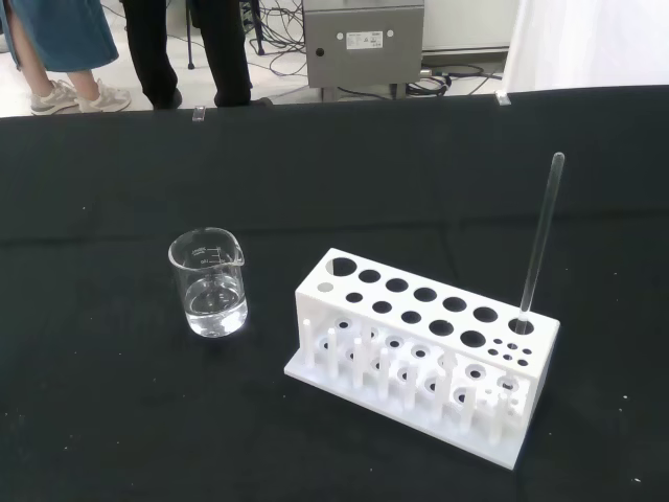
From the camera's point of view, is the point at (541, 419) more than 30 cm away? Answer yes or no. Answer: yes
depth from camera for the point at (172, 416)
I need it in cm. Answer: Estimated at 60 cm.
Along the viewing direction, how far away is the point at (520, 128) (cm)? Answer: Approximately 99 cm.
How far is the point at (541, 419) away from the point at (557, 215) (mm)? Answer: I get 321 mm.
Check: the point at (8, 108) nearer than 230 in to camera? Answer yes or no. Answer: yes
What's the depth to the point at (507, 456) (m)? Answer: Roughly 0.55 m.
